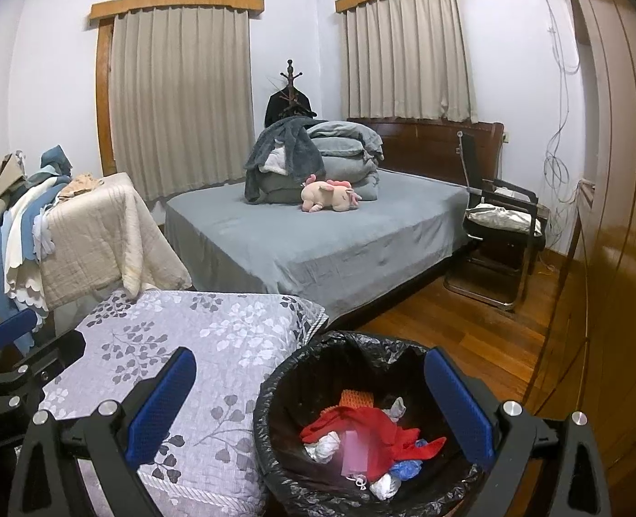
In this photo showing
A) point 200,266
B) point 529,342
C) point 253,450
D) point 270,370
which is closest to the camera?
point 253,450

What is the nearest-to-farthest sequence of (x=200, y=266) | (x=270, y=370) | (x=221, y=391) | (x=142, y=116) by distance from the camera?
(x=221, y=391) → (x=270, y=370) → (x=200, y=266) → (x=142, y=116)

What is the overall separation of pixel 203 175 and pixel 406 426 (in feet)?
9.049

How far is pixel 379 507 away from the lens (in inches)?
8.66

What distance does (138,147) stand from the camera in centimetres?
202.9

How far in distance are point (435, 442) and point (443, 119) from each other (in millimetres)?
2471

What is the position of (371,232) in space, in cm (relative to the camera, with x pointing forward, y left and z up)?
(117.9, -22.8, 11.0)

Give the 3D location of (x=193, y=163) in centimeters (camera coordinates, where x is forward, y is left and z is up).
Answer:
(245.2, 121.1, 95.2)

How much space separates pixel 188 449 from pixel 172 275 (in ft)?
2.125

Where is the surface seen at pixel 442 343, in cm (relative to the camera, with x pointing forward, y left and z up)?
(114.8, -57.3, -38.2)

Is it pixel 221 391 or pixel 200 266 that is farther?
pixel 200 266

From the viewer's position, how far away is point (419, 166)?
7.913ft

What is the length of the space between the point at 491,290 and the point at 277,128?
1.629m

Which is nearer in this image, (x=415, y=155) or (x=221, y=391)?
(x=221, y=391)

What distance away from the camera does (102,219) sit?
0.603 m

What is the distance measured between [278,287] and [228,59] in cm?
265.3

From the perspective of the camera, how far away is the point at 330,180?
1550 millimetres

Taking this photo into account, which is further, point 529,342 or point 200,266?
point 200,266

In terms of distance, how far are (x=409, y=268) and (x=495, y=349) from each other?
0.598 m

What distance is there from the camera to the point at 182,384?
9.5cm

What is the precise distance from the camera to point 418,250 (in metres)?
1.375

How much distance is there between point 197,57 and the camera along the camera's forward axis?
201.9cm

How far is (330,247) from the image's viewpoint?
103.8 cm
